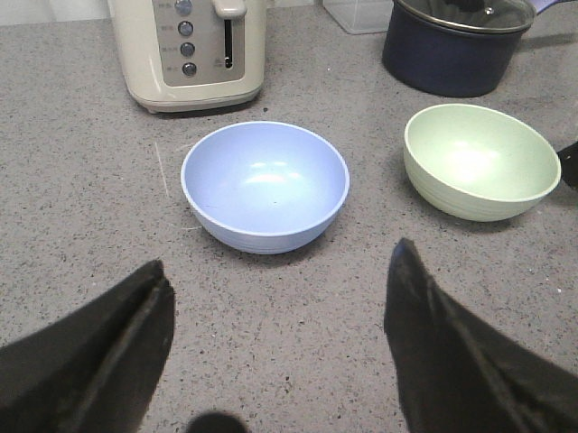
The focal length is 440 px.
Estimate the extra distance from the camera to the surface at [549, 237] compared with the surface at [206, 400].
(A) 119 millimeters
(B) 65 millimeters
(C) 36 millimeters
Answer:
A
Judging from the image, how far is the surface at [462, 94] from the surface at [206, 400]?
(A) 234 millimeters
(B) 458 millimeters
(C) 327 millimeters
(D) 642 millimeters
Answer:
B
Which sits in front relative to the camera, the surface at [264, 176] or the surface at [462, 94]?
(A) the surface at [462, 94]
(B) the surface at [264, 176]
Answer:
B
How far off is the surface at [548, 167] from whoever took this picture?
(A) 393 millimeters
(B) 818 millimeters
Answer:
A
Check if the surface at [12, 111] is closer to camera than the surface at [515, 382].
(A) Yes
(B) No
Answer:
B
